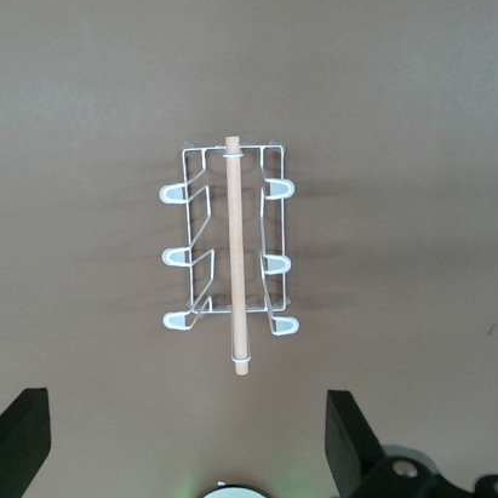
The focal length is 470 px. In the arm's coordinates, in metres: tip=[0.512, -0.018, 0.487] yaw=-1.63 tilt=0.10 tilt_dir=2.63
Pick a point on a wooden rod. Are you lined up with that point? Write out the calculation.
Wooden rod: at (233, 154)
Where the gripper would land: (225, 223)
Gap right in the image ≈ 0.015 m
Gap up in the image ≈ 0.092 m
Image right, in the arm's axes = (cos(yaw), sin(yaw)) = (cos(-1.63), sin(-1.63)) = (-0.059, -0.998)
Image up, in the arm's axes = (-sin(yaw), cos(yaw)) = (0.998, -0.059)
Move = gap right * image right + gap up * image up = 0.015 * (-0.059, -0.998) + 0.092 * (0.998, -0.059) = (0.091, -0.020) m
New position = tip + move = (0.512, -0.018) + (0.091, -0.020) = (0.603, -0.038) m
Distance to move = sqrt(0.091^2 + (-0.020)^2) = 0.093 m
Lined up (within 0.02 m)? 0.093 >= 0.02, so no
